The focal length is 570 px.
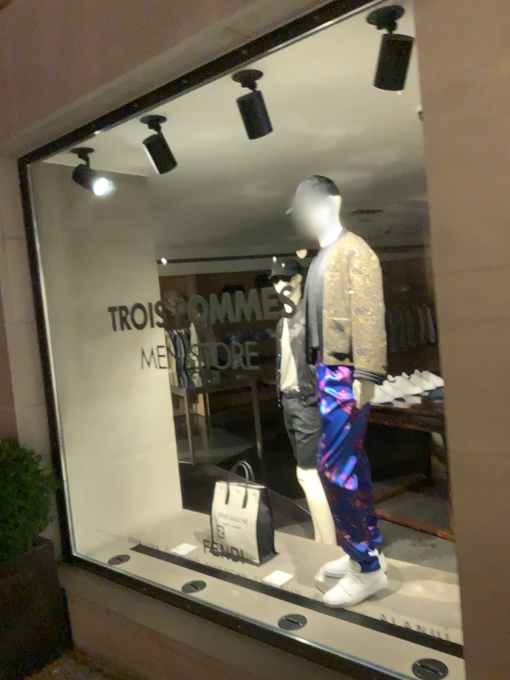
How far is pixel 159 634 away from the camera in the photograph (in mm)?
2434

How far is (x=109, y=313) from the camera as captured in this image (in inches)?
142

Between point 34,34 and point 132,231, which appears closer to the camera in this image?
point 34,34

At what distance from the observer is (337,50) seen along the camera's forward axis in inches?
85.4

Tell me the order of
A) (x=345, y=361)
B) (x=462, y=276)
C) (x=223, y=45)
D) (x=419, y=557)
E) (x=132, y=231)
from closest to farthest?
1. (x=462, y=276)
2. (x=223, y=45)
3. (x=345, y=361)
4. (x=419, y=557)
5. (x=132, y=231)

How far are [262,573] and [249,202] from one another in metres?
3.08

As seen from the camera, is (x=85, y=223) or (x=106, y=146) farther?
(x=85, y=223)

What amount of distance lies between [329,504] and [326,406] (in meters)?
0.45

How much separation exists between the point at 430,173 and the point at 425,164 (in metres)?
0.06

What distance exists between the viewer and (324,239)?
8.40ft

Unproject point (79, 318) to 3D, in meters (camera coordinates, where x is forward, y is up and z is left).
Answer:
(3.44, 0.08, 1.05)

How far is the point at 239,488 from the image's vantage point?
3158 millimetres

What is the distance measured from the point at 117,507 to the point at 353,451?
1.70m

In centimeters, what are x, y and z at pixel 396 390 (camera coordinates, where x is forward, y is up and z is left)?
(426, -43, -106)

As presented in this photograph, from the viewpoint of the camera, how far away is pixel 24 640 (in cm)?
272

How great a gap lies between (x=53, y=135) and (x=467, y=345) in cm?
221

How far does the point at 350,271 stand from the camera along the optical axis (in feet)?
8.26

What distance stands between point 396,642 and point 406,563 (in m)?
0.72

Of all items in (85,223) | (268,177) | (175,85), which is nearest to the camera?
(175,85)

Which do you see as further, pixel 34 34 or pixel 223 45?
pixel 34 34

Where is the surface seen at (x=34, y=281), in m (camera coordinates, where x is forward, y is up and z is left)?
(3.11, 0.28, 1.20)

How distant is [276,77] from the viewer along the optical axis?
2350mm

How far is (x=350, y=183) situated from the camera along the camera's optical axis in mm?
4676
